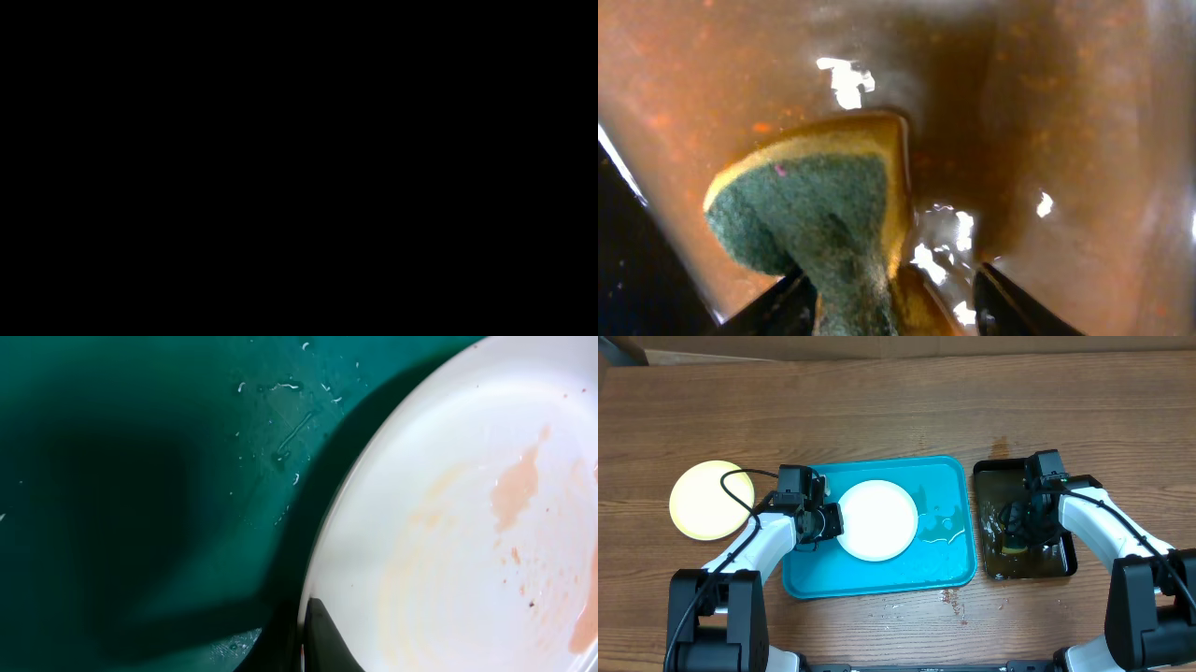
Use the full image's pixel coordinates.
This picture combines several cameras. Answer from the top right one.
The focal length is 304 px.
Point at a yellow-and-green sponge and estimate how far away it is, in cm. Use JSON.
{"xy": [813, 205], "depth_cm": 7.7}
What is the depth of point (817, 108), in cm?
9.1
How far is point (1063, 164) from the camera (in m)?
0.090
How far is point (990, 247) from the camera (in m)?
0.101
